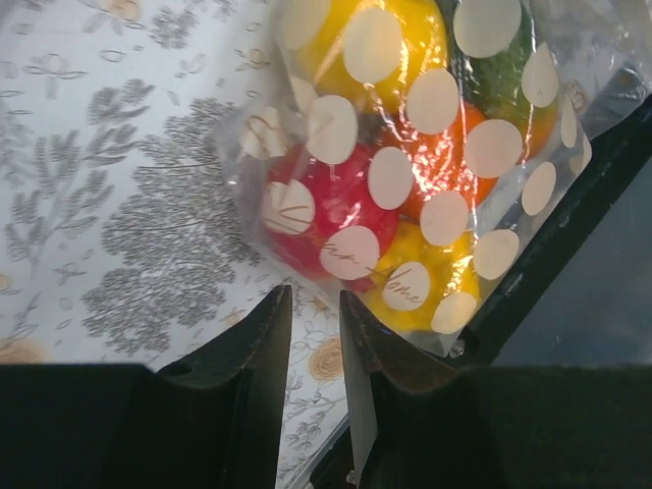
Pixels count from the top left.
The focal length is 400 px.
Give me the direct distance from the surface at (567,69) to the surface at (87,312).
(A) 62.4 centimetres
(B) 40.2 centimetres
(B)
Estimate the distance from the camera to the surface at (456,84).
(A) 11.8 centimetres
(B) 28.5 centimetres
(C) 18.3 centimetres
(D) 44.3 centimetres
(C)
How far back from the lens is the surface at (412,251)?
(A) 20.3 centimetres
(B) 32.6 centimetres
(A)
